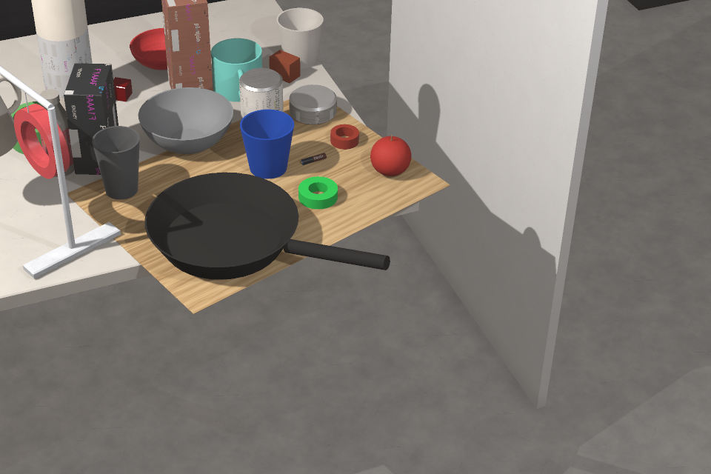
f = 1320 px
Query: How far does the pan near [234, 227] lie from the point of view of this shot? Give it in feet.
Result: About 6.9 feet
Query: Compute the depth of the cup near [267, 141] in camera coordinates. Give it in feet.
Result: About 7.1 feet
Query: Please give distance of the cup near [267, 141] from the pan near [234, 227]. Give it in feet.
Result: About 0.5 feet
Query: How much distance separates the camera from point [445, 383]? Give it in feet.
Result: About 8.9 feet
Query: Estimate the depth separation of point [362, 232] relative to point [175, 138]. Give it in feet.
Result: About 2.5 feet
Query: Between the battery near [313, 158] and point [628, 411], which is at greater depth?
Result: Point [628, 411]
